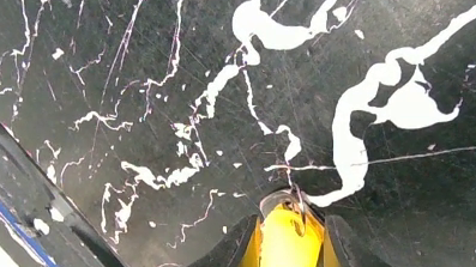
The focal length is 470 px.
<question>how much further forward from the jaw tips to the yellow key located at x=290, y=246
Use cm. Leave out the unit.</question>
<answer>0.6</answer>
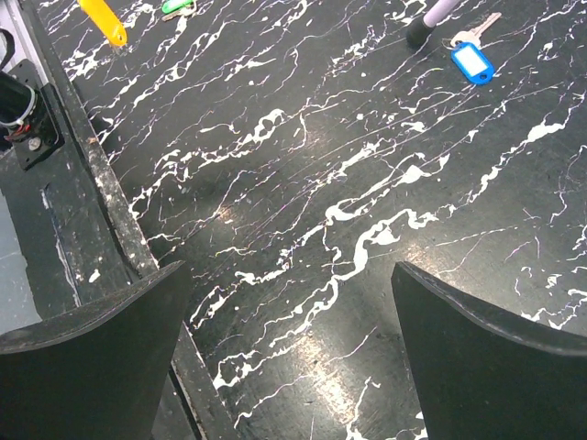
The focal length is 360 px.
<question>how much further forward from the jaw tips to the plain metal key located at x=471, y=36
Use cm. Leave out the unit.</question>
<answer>27.5</answer>
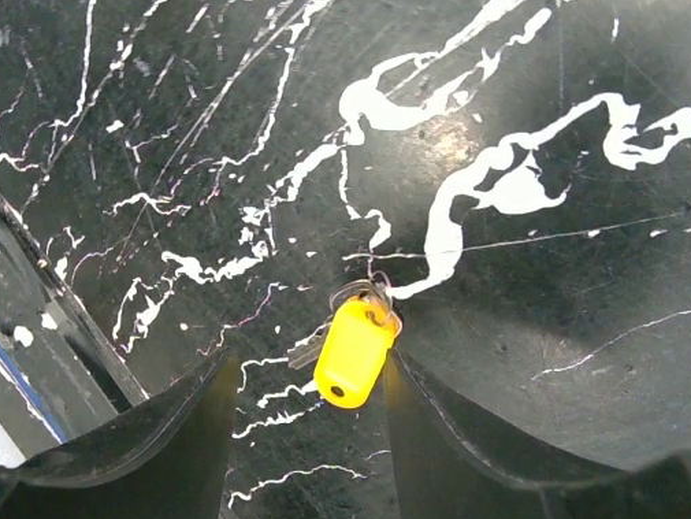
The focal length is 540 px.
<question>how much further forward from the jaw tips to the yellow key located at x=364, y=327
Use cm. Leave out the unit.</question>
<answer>2.6</answer>
